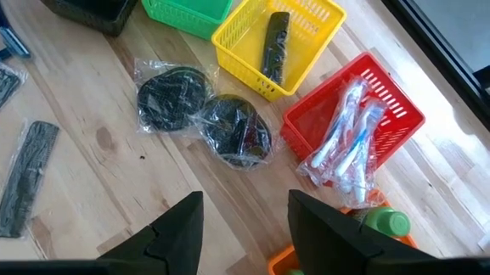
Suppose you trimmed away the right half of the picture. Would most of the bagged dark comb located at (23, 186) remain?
yes
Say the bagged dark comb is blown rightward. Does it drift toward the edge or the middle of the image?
the middle
